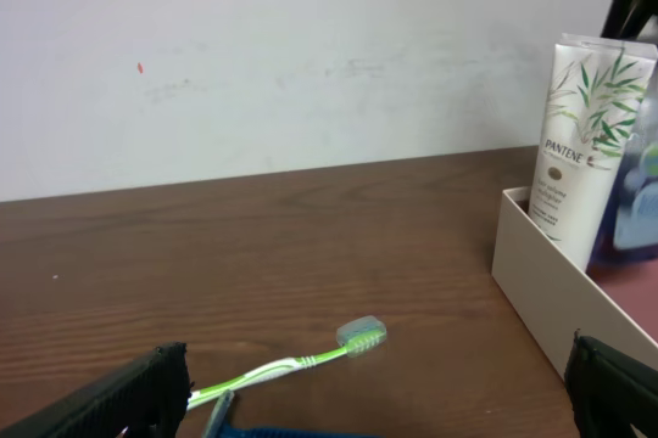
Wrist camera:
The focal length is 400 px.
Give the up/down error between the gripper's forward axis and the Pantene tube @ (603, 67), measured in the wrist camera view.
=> 5.1 cm up
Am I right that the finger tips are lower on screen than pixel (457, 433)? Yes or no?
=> no
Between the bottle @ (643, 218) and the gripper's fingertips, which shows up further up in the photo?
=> the bottle @ (643, 218)
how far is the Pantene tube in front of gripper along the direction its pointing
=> 17.7 cm
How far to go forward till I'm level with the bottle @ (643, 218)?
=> 19.2 cm
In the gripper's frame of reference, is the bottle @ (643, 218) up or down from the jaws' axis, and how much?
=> 5.4 cm down
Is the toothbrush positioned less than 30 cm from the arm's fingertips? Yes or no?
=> yes
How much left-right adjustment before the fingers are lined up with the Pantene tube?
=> 13.8 cm right
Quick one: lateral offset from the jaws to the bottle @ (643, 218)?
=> 20.3 cm right
